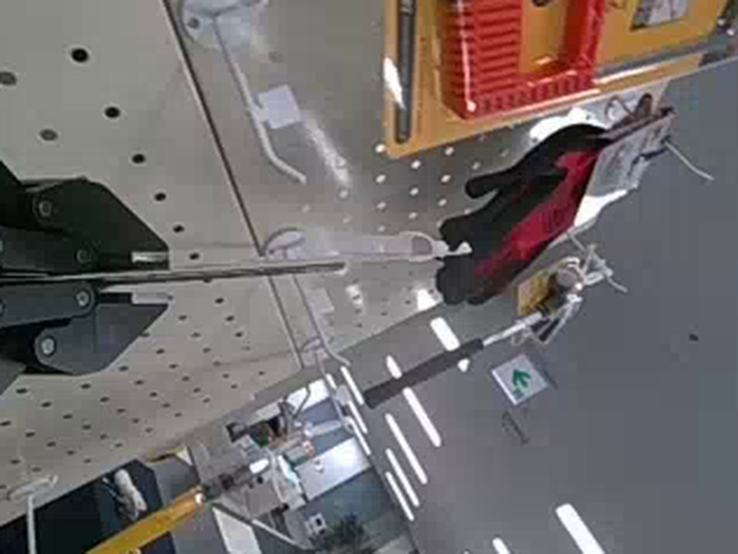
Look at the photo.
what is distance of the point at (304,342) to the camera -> Looking through the camera, the point at (304,342) is about 50 centimetres away.
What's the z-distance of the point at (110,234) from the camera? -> Measured from the camera, the point at (110,234) is 13 centimetres away.
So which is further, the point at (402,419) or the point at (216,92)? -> Measured from the camera, the farther of the point at (402,419) and the point at (216,92) is the point at (402,419).
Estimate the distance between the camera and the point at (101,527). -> From the lens, the point at (101,527) is about 146 centimetres away.
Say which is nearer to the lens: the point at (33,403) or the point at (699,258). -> Between the point at (699,258) and the point at (33,403), the nearer to the camera turns out to be the point at (33,403).
